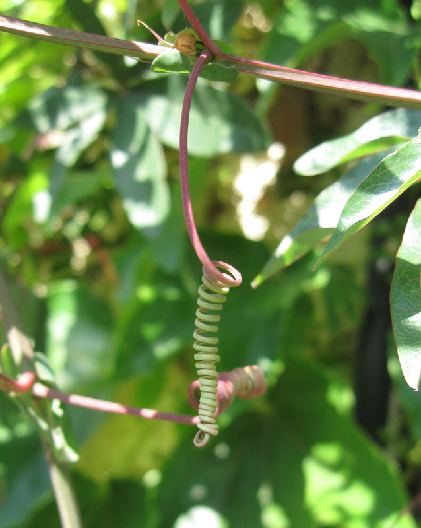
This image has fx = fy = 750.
Checking the purple stem at <185, 176> against the shaded leaf at <317, 219>, the one with less depth is the purple stem.
The 3D distance between the shaded leaf at <317, 219> and the purple stem at <185, 176> comes to 1.7 inches.
In reality, the spiral coil at <208, 347> is 0.2 inches wide.
Measured end to end, the purple stem at <185, 176> is approximately 1.7 inches.
